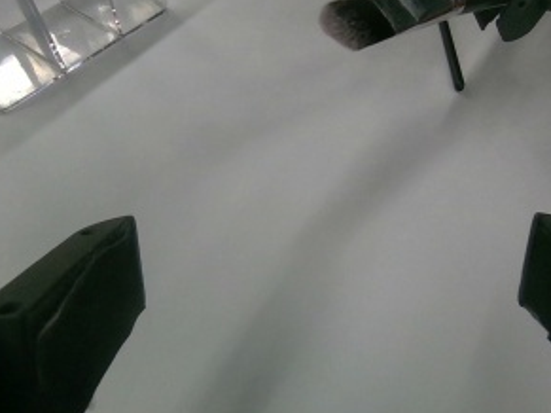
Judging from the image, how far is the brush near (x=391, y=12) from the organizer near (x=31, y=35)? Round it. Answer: 7 inches
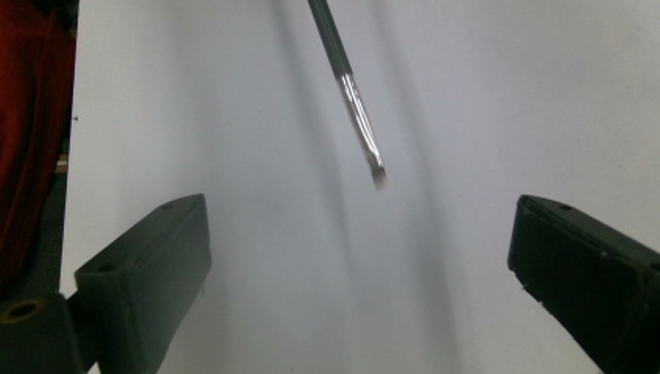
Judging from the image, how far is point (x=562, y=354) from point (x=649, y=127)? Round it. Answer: 4 inches
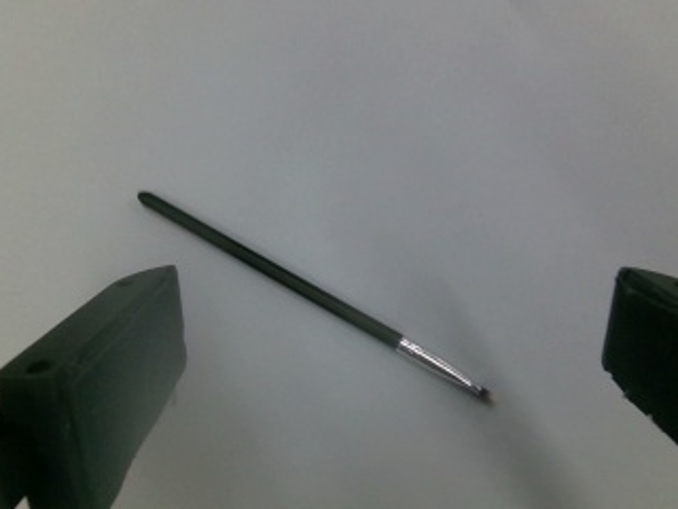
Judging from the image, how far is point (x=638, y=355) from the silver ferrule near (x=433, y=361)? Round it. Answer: 3 inches
